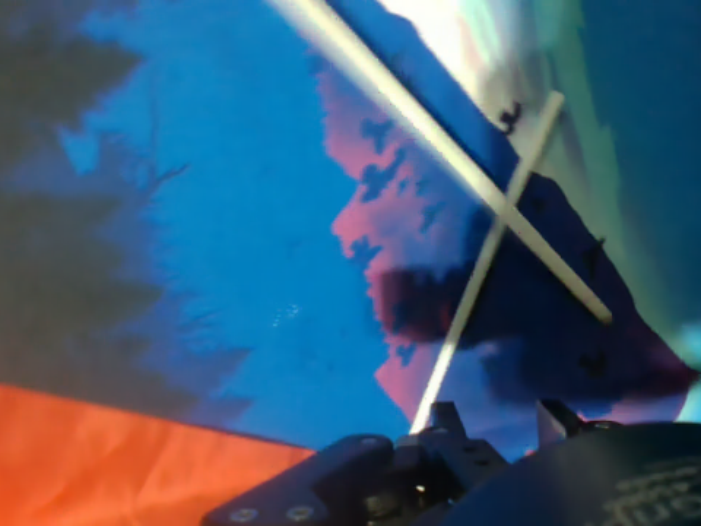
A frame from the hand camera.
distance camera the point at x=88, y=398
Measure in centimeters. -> It's about 32.7 centimeters away.
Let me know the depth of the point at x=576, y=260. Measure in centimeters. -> Estimated at 31.7 centimeters.
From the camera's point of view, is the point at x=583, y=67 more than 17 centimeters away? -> Yes
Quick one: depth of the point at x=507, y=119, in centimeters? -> It's 31.4 centimeters away.
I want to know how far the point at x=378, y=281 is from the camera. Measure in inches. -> I'd say 12.6 inches.
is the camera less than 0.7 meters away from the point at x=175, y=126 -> Yes
